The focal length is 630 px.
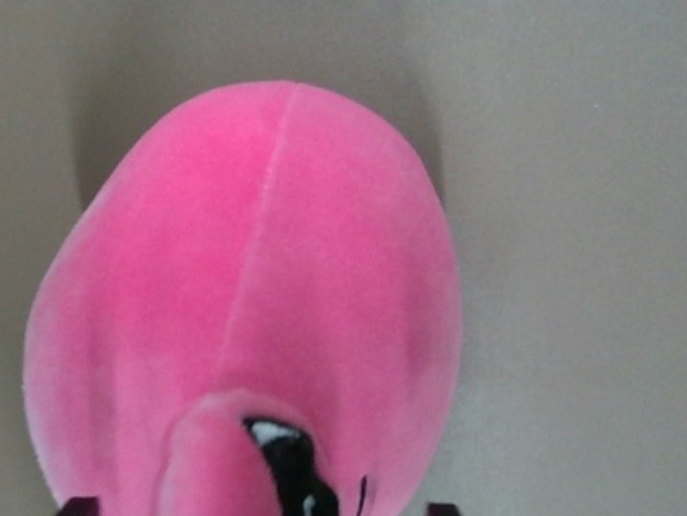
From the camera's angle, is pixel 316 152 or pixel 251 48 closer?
pixel 316 152

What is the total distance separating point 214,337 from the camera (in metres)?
0.138

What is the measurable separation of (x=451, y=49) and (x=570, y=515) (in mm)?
209

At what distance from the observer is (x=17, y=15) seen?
0.238 meters

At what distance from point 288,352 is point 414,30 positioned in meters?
0.137

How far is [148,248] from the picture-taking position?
15.0 cm

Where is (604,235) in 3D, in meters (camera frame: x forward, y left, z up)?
(0.241, -0.097, 0.008)

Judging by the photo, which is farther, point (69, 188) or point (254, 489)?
point (69, 188)

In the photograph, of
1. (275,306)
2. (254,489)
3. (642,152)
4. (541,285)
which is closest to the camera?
(254,489)

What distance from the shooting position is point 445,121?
0.768 feet

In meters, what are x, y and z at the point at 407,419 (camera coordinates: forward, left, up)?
(0.173, -0.018, -0.045)

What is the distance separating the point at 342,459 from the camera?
148 millimetres

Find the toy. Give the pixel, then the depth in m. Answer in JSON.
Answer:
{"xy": [266, 287], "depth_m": 0.141}

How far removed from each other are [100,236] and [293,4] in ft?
0.378

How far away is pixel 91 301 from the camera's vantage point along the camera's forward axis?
0.152m

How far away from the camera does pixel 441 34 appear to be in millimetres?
225

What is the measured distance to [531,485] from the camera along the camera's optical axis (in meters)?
0.283

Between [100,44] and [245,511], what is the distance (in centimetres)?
19.5
